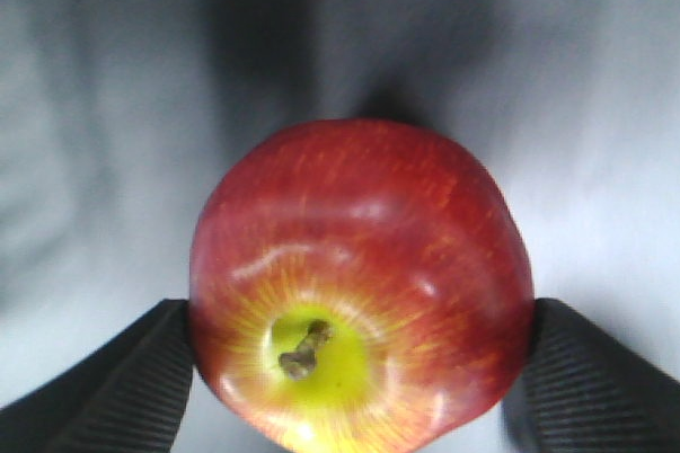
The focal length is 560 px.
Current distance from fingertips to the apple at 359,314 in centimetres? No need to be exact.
around 2 centimetres

